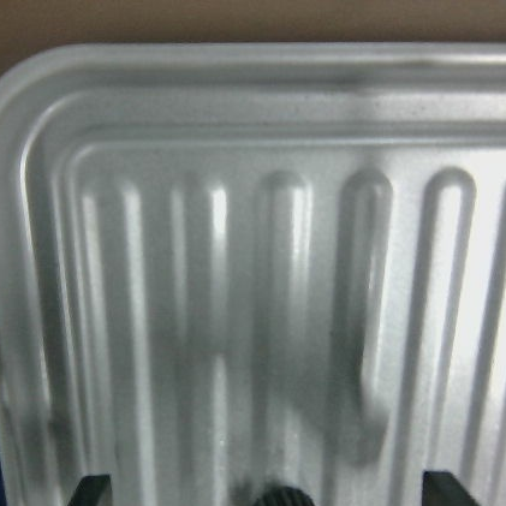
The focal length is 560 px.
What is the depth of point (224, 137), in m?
0.13
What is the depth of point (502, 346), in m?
0.15
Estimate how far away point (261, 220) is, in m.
0.14
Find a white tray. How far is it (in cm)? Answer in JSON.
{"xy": [307, 267], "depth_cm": 14.1}
